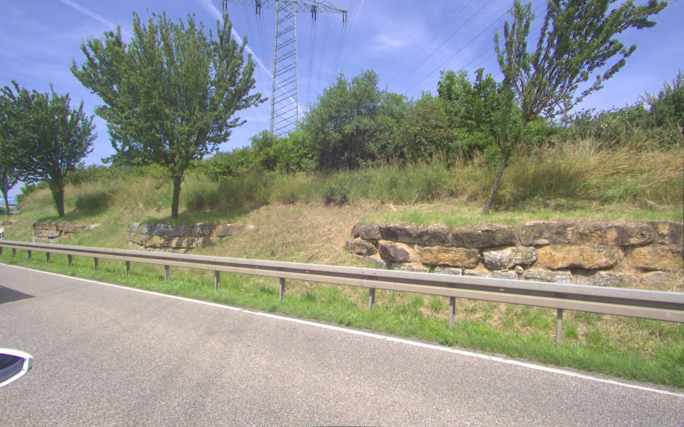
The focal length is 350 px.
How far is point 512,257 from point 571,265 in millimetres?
935

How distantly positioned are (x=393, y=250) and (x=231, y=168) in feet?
42.8

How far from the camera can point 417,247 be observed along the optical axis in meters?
7.59

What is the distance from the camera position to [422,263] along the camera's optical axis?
7544 millimetres

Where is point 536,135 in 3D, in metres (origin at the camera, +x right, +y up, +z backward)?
(5.66, 2.37, -10.22)

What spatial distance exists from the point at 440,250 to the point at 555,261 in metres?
2.02

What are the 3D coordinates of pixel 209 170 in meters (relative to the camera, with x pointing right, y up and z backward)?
(-6.97, 2.51, -18.34)

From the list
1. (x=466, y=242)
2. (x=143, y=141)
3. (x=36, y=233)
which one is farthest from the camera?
(x=36, y=233)

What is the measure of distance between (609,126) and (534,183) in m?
3.56

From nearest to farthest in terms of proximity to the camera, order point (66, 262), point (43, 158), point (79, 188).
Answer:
point (66, 262) < point (43, 158) < point (79, 188)

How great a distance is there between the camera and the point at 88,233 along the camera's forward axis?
709 inches

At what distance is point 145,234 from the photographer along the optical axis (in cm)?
1323

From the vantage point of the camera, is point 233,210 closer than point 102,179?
Yes

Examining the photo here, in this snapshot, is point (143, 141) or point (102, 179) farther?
point (102, 179)

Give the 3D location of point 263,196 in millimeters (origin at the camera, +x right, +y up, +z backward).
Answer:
(-3189, 906, -14136)

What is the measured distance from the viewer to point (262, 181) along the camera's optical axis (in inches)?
620

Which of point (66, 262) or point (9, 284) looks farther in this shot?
point (66, 262)

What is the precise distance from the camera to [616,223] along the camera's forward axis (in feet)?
20.6

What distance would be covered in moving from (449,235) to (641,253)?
3.12m

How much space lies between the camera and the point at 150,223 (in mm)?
13395

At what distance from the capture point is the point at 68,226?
18.8 m

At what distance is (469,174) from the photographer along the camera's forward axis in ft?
34.1

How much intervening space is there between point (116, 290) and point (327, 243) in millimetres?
5243
